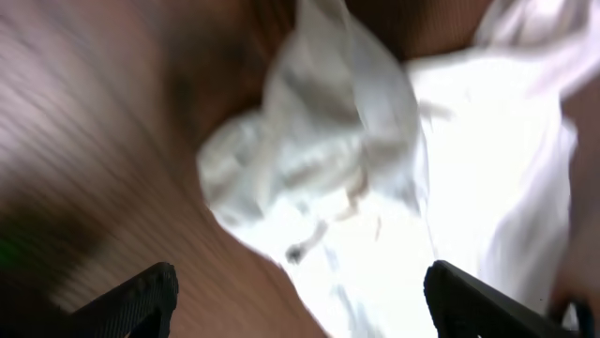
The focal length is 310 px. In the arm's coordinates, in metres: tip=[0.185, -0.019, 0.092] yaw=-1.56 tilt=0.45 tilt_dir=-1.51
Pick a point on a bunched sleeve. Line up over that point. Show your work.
Bunched sleeve: pixel (320, 160)
Spot straight below the gripper: (233, 173)
Gap right in the picture ≈ 0.048 m
Gap up in the picture ≈ 0.002 m
Picture right, in the arm's axes = (cos(yaw), sin(yaw)) = (cos(-1.56), sin(-1.56)) = (0.011, -1.000)
Picture up, in the arm's axes = (-sin(yaw), cos(yaw)) = (1.000, 0.011)
Move = gap right · picture right + gap up · picture up = 0.048 · (0.011, -1.000) + 0.002 · (1.000, 0.011) = (0.003, -0.048) m
New position = tip + move = (0.185, -0.019) + (0.003, -0.048) = (0.188, -0.067) m
Distance to move = √(0.003² + (-0.048)²) = 0.048 m
Already lined up (within 0.02 m)? 0.048 ≥ 0.02, so no
